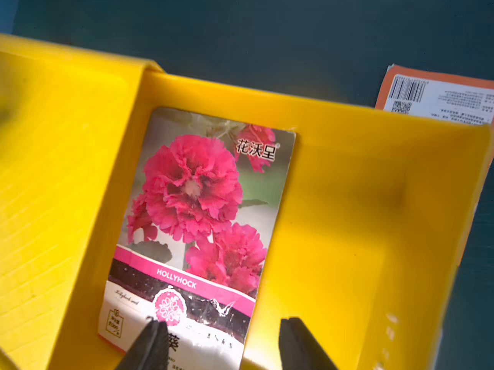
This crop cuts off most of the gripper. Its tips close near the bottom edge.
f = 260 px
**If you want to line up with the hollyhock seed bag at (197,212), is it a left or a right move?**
Confirmed: left.

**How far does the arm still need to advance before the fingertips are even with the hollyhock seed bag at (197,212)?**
0.087 m along the approach axis.

